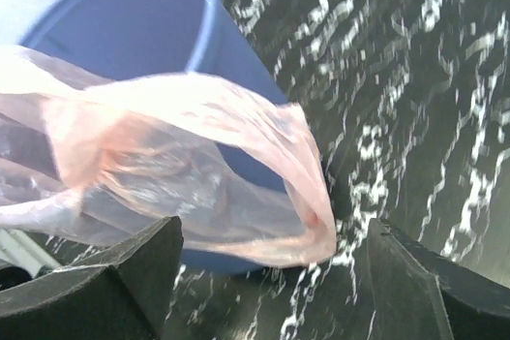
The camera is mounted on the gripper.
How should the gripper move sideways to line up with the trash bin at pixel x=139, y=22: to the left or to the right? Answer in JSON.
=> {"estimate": "left"}
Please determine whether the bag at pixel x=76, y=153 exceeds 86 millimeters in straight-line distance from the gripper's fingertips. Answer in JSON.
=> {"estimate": true}
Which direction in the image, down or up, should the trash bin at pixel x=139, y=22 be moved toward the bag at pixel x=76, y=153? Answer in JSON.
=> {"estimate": "down"}
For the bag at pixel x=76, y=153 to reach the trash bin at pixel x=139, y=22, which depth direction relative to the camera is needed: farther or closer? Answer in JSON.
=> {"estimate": "farther"}
